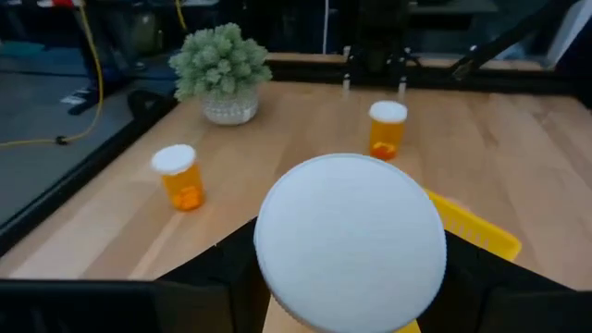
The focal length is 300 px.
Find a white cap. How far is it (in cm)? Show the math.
Pixel: (350, 240)
Endpoints: (255, 242), (445, 242)
Apparent size = 445 - 255 = 190 px
Physical size ~ 4.3 cm
Distance = focal length * physical size / apparent size = 300 * 4.3 / 190 = 6.8 cm
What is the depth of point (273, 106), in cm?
53.1
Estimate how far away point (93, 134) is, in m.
2.05
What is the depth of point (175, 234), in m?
0.31
